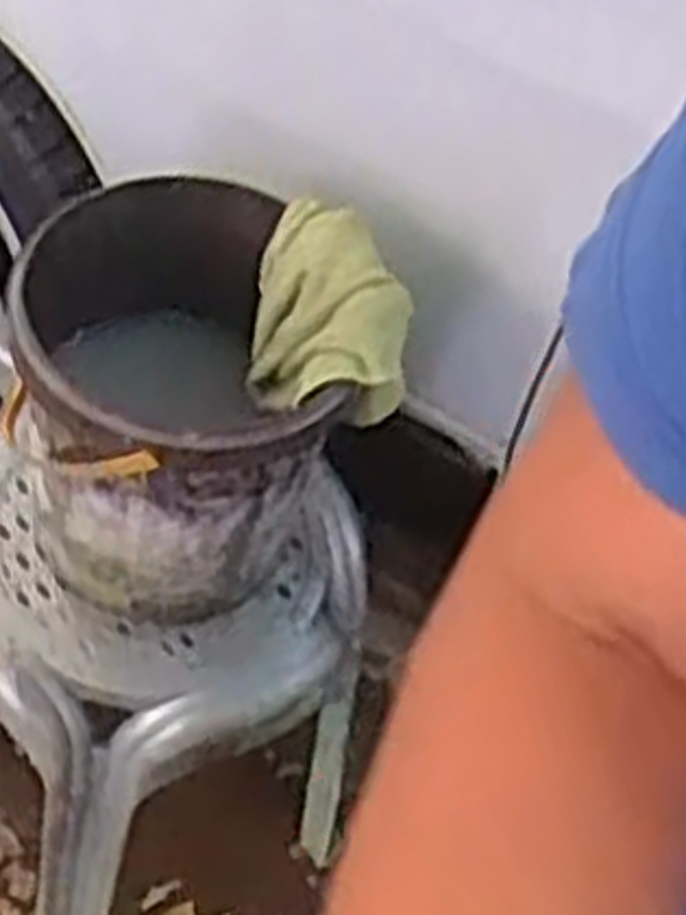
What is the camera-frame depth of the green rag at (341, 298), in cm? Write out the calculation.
Edge pixels: (351, 210), (351, 423)
Physical size parallel to the image plane ≈ 13.9 cm
Apparent size = 423 − 210 = 213 px
Focal length ≈ 1540 px
Depth = focal length × physical size / apparent size = 1540 × 13.9 / 213 = 100.5 cm
